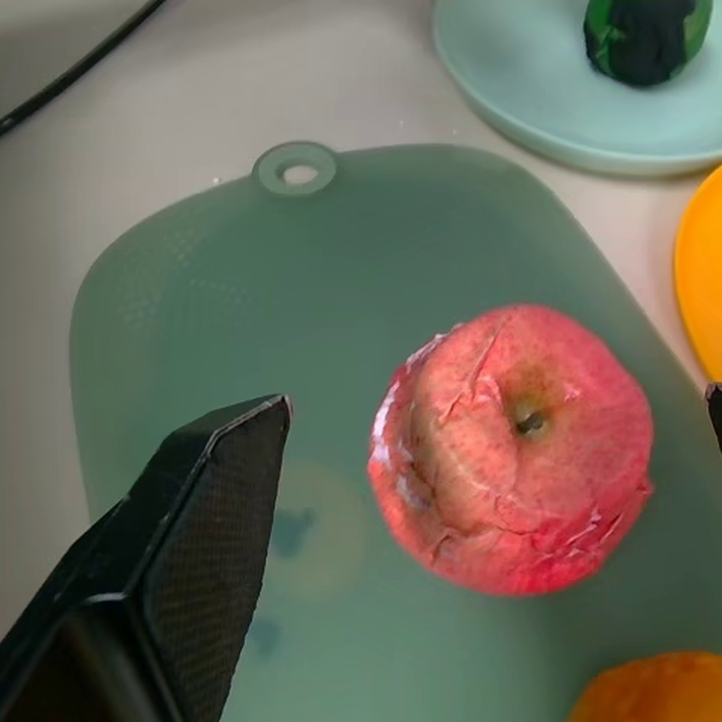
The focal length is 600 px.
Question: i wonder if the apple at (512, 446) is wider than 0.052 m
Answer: yes

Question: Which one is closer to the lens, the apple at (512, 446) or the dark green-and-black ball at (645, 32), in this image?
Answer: the apple

